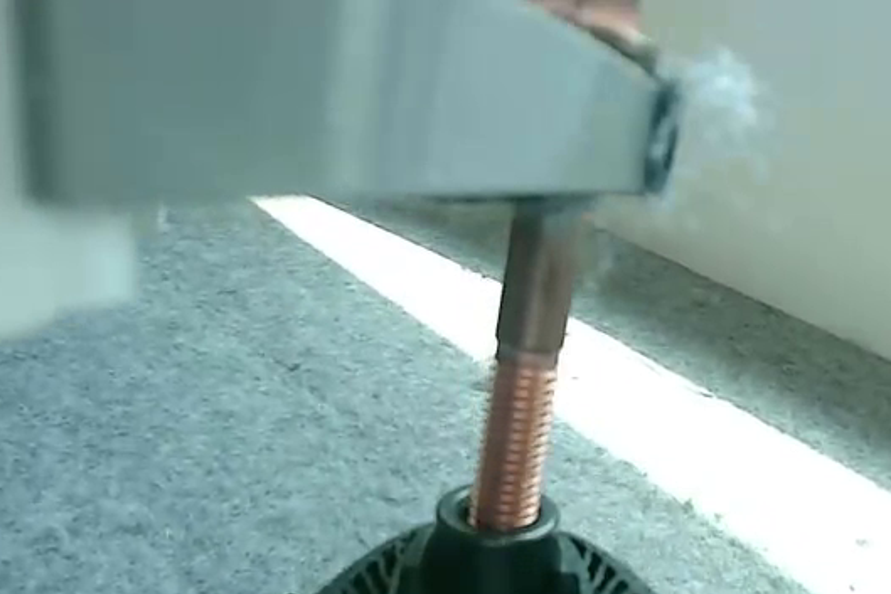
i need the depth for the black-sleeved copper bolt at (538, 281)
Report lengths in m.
Roughly 0.097 m.
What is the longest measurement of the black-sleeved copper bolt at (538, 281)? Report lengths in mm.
Around 45 mm long.
